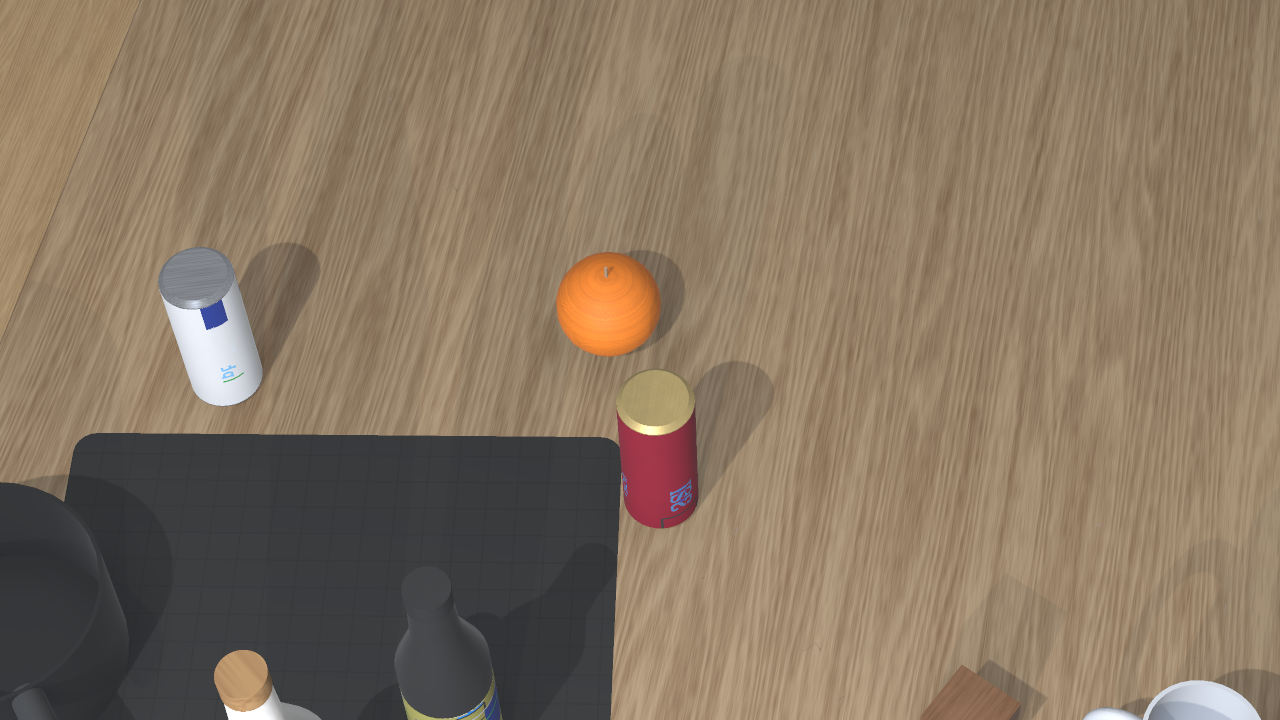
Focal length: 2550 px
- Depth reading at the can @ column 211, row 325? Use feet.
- 5.9 ft
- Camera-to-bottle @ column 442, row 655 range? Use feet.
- 5.1 ft
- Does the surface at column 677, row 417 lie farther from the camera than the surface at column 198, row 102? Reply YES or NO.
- NO
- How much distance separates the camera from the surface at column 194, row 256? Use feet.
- 5.9 ft
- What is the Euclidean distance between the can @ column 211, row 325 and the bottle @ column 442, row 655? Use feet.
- 1.2 ft
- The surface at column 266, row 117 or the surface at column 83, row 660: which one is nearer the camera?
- The surface at column 83, row 660
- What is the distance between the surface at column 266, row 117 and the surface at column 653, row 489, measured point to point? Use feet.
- 1.6 ft
